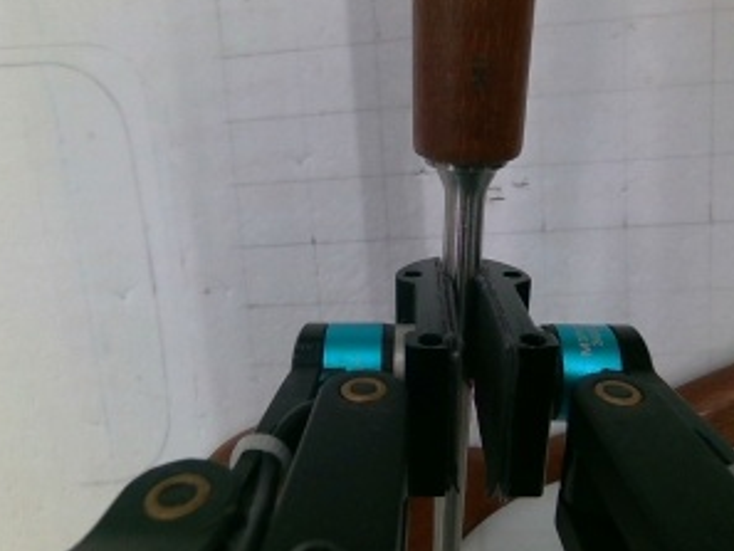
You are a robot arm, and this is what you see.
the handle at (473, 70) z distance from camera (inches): 3
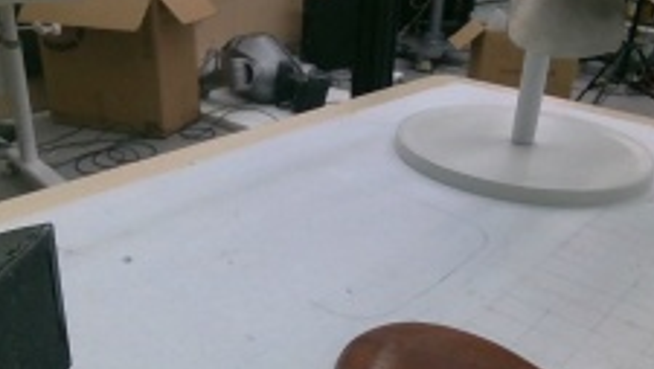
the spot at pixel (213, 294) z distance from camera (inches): 13
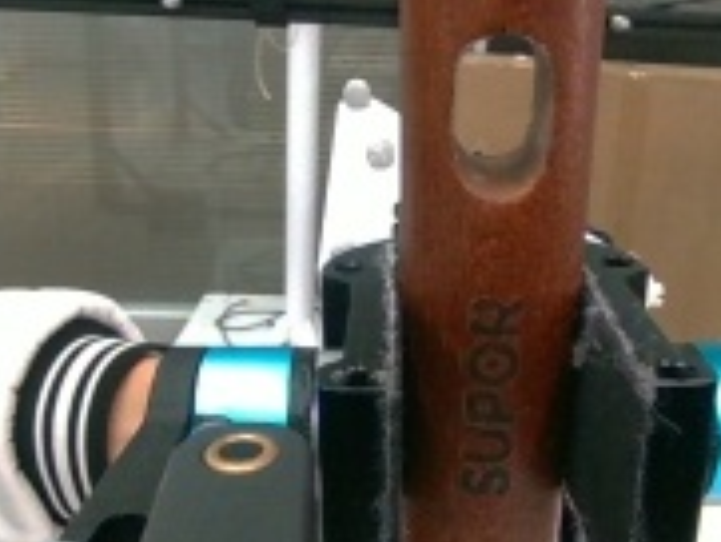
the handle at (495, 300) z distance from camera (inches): 3
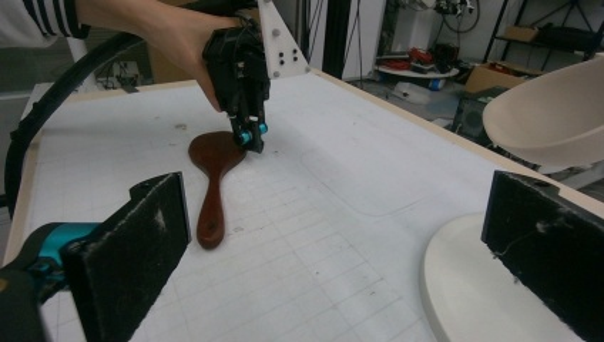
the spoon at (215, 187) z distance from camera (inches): 13
